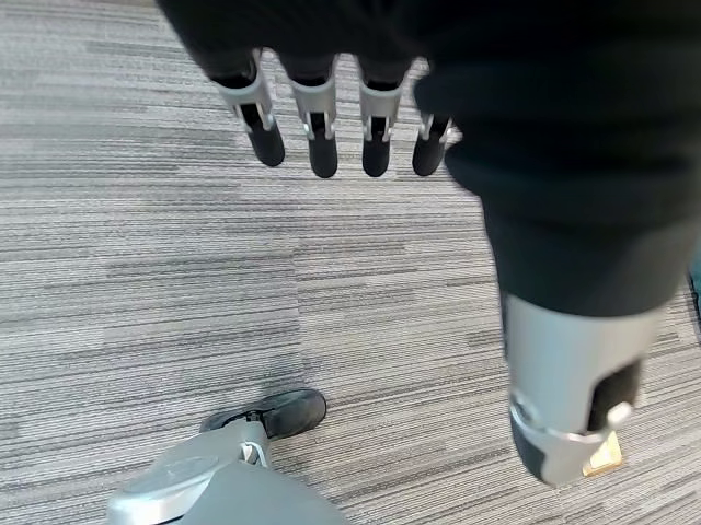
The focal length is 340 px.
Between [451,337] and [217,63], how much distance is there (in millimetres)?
629

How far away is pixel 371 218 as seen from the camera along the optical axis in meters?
0.661

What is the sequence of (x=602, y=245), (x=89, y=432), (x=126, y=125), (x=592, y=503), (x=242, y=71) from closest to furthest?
(x=602, y=245) → (x=242, y=71) → (x=89, y=432) → (x=126, y=125) → (x=592, y=503)

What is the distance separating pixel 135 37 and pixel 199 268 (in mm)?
440

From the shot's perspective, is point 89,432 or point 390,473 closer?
point 89,432

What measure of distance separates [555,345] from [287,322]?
54.4 centimetres

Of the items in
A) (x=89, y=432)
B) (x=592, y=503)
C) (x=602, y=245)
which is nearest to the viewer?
(x=602, y=245)

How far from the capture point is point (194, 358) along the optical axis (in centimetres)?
54.5

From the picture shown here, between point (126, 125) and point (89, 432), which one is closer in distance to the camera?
point (89, 432)

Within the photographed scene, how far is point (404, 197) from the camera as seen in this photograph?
690 mm

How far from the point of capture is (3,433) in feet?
1.555

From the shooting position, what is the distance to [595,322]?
0.211ft

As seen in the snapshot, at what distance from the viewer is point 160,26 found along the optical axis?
0.629 meters

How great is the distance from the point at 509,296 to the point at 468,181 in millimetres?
27

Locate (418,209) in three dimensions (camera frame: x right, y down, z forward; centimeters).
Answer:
(12.3, -14.7, 69.2)

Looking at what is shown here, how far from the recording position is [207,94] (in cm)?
62.6

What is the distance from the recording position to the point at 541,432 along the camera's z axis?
0.082 metres

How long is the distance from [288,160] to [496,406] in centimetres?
60.9

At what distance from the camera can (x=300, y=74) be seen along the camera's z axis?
0.421 ft

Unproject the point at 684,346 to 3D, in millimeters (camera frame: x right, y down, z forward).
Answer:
(774, 152, 813)

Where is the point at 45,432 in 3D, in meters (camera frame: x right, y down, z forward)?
(-0.446, 0.215, 0.486)

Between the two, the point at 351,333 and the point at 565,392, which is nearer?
the point at 565,392
